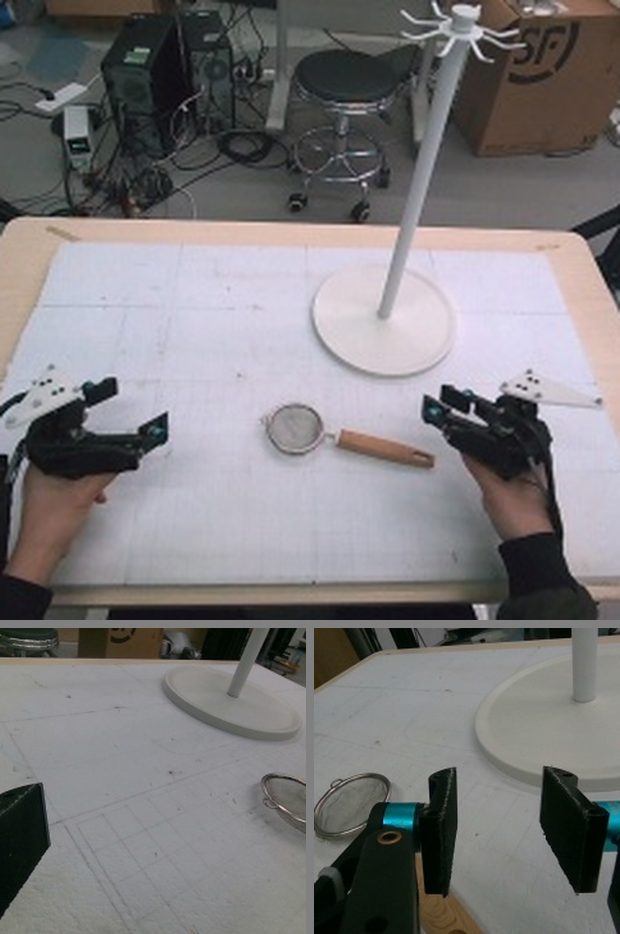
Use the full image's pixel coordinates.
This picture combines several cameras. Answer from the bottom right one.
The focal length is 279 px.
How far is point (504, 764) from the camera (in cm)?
22.1
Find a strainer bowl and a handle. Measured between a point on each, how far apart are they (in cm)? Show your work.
Strainer bowl: pixel (350, 802), depth ≈ 25.7 cm
Handle: pixel (446, 915), depth ≈ 14.8 cm
Gap in the image plane ≈ 11.1 cm
Depth gap = 25.7 − 14.8 = 10.9 cm
Straight-line distance = √(gap in the image plane² + depth gap²) = √(11.1² + 10.9²) = 15.6 cm
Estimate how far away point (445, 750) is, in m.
0.275
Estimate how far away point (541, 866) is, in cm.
16.1
